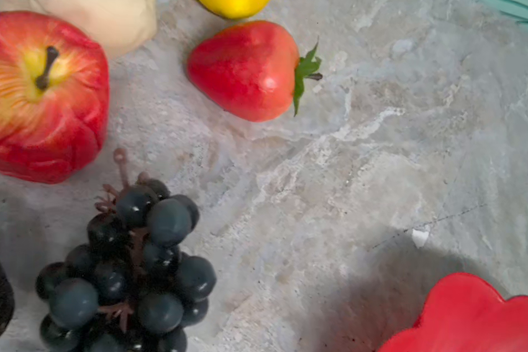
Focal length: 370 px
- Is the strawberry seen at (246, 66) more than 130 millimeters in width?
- No.
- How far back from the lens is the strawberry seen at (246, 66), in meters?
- About 0.230 meters.
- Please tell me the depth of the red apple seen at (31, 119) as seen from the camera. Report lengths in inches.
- About 6.0 inches.
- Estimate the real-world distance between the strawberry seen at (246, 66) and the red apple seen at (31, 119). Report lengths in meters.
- About 0.132 meters.
